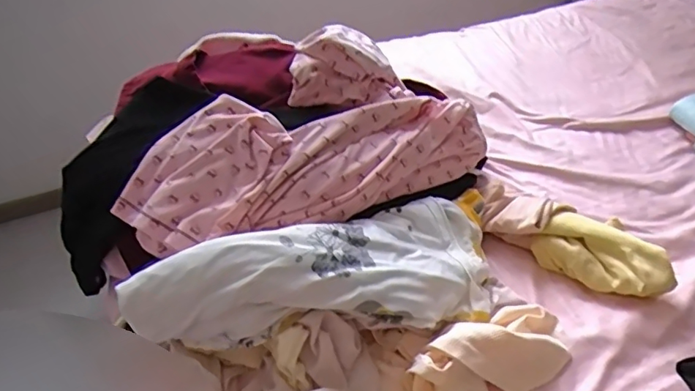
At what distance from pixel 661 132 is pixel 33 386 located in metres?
1.678

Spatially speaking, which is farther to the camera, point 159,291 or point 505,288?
point 505,288

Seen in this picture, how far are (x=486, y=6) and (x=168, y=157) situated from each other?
1553 mm

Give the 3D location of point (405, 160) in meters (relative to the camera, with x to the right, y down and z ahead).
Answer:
(0.079, -0.047, 0.716)

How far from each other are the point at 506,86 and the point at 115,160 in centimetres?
72.3

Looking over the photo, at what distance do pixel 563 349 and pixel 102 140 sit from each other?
2.087 ft

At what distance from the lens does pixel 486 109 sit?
98.8 centimetres

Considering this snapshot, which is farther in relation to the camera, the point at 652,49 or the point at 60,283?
the point at 60,283

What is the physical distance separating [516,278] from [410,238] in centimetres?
15.7

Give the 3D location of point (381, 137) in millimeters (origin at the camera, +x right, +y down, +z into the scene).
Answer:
(46, -78, 715)

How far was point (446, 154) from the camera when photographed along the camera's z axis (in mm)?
763

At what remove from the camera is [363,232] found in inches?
24.82

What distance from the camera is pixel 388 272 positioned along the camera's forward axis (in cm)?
59.5

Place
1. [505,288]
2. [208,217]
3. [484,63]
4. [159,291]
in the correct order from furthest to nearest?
[484,63]
[505,288]
[208,217]
[159,291]

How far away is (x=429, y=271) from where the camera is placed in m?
0.622

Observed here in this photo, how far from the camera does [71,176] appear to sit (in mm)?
709

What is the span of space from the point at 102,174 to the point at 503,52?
851 mm

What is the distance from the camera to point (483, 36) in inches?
48.52

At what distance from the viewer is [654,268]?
25.18 inches

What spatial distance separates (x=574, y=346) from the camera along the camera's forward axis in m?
0.602

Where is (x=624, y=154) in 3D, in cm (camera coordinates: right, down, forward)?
(46.9, -7.0, 89.8)

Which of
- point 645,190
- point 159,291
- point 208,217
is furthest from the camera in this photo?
point 645,190

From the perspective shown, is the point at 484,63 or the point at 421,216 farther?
the point at 484,63
